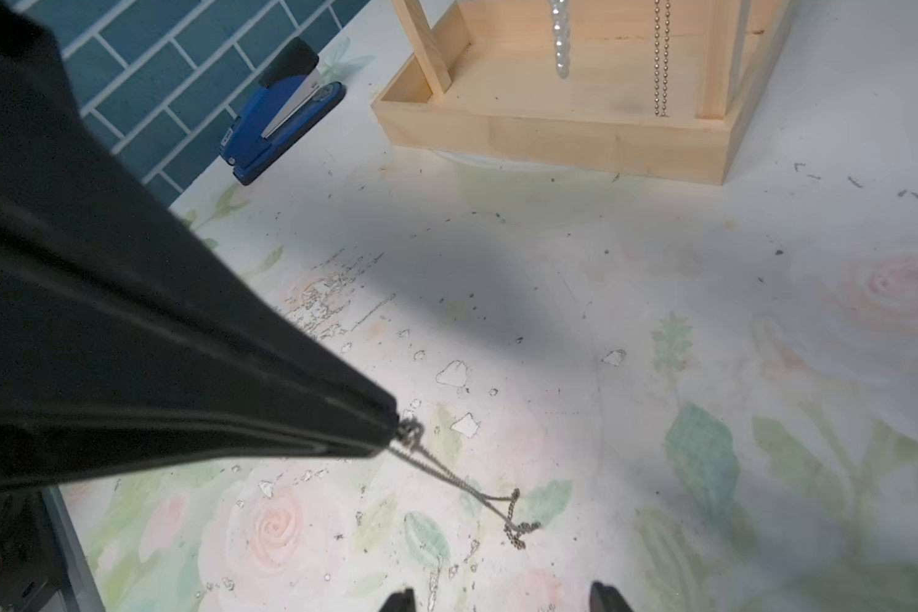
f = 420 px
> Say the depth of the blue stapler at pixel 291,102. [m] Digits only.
0.463
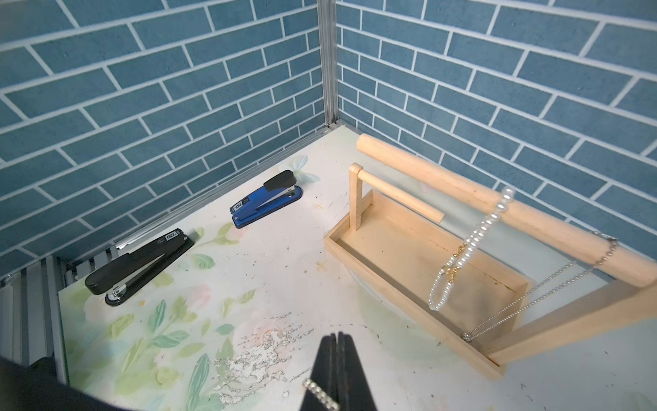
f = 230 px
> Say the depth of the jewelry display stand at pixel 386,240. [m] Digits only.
0.451
